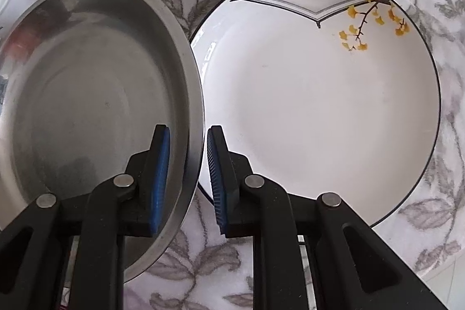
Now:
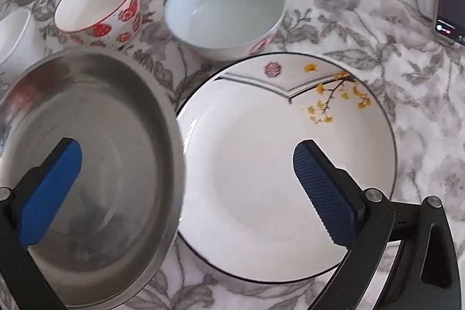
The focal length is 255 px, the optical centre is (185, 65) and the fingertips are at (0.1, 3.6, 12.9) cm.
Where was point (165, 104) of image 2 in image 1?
[176, 31]
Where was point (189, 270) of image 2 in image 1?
[212, 228]
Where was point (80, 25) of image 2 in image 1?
out of view
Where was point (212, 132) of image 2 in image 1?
[232, 61]
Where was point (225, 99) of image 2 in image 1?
[245, 22]
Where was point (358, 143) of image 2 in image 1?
[398, 75]
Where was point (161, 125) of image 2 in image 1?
[172, 56]
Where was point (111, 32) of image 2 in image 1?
out of view
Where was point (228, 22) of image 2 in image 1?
out of view
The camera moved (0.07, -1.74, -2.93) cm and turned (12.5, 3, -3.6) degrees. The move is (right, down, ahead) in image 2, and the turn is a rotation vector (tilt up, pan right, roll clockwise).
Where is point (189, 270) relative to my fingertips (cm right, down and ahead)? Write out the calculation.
Same point in image 1: (212, 228)
Lens distortion: too large to triangulate
Estimated depth ≈ 15.1 cm
Right of the camera ≈ 0.3 cm
Down from the camera ≈ 16.0 cm
Offset = (right, down, depth) - fingertips = (0.3, 16.0, 15.1) - (0.1, 3.6, 12.9) = (0.2, 12.4, 2.2) cm
Between the fingers? no
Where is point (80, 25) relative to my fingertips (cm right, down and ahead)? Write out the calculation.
Same point in image 1: out of view, so can't triangulate
Estimated depth ≈ 31.8 cm
Right of the camera ≈ -14.0 cm
Down from the camera ≈ -5.4 cm
Offset = (right, down, depth) - fingertips = (-14.0, -5.4, 31.8) - (0.1, 3.6, 12.9) = (-14.1, -9.0, 18.9) cm
Between the fingers? no
